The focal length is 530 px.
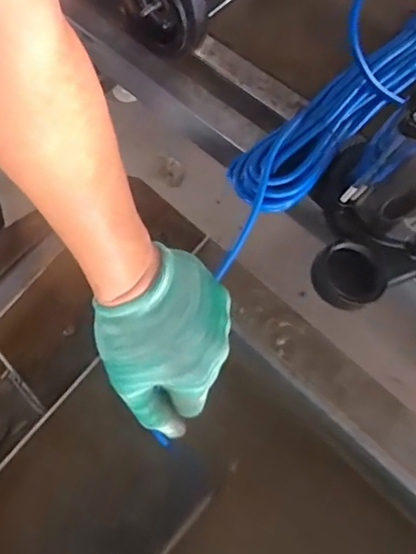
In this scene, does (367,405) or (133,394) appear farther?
(367,405)

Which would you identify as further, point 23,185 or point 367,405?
point 367,405

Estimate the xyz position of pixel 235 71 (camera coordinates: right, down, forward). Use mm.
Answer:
(33, -229, 575)

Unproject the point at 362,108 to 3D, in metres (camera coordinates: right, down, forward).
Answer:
(0.148, -0.168, 0.536)

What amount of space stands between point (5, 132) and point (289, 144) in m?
0.318

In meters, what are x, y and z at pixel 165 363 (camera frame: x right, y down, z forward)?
(-0.034, 0.057, 0.414)

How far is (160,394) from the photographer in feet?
1.426

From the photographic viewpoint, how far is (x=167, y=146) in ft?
4.548

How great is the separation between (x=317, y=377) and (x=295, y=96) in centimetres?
28.2

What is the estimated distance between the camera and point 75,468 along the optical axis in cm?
58.8

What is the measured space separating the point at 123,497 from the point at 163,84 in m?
0.421

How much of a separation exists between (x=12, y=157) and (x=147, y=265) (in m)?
0.145

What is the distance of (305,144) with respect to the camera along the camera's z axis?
522 millimetres

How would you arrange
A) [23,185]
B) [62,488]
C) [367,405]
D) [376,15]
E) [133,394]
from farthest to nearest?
[376,15], [62,488], [367,405], [133,394], [23,185]

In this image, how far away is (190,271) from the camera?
44.9 centimetres

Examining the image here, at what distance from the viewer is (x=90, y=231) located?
14.09 inches

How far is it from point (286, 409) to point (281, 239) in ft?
1.951

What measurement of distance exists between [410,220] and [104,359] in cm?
29.0

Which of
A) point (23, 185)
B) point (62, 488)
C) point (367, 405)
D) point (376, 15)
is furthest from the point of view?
point (376, 15)

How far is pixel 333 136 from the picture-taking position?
525 millimetres

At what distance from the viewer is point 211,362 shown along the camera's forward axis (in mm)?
422

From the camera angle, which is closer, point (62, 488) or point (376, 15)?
point (62, 488)

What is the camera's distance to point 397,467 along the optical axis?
1.695 ft
